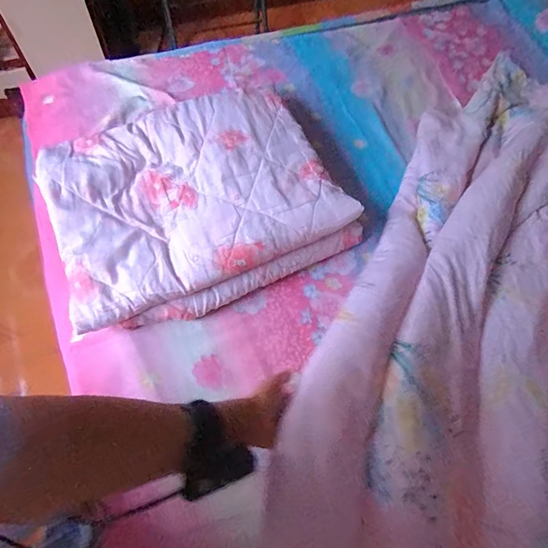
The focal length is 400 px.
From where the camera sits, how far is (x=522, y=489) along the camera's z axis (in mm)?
531

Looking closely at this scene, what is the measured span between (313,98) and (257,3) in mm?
1096

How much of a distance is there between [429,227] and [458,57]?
69.2 cm

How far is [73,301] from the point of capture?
680 mm

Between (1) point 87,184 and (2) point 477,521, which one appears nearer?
(2) point 477,521

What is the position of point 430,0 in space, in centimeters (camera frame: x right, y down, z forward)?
(53.3, -93.1, 134.5)

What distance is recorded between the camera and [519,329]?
708mm

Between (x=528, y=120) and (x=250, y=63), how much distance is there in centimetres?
73.2

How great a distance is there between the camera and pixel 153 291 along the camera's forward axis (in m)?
0.690

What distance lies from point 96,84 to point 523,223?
1.074 meters

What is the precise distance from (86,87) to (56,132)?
13.9 centimetres

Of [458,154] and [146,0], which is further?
[146,0]

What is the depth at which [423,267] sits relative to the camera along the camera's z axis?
2.366 feet

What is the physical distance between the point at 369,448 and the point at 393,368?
12.2 centimetres

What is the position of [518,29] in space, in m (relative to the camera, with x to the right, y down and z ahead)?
(0.734, -0.734, 1.188)

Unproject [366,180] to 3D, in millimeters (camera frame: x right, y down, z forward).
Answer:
(212, -215, 910)

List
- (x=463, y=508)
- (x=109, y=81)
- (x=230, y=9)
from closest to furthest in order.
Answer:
(x=463, y=508) → (x=109, y=81) → (x=230, y=9)

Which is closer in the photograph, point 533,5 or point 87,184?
point 87,184

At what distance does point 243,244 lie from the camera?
71.7cm

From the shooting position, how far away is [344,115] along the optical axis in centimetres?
101.4

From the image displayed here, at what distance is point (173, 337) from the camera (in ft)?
2.479

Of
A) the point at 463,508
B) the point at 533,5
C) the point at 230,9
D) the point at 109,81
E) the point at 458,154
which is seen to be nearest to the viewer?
the point at 463,508

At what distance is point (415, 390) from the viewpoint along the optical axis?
0.539m
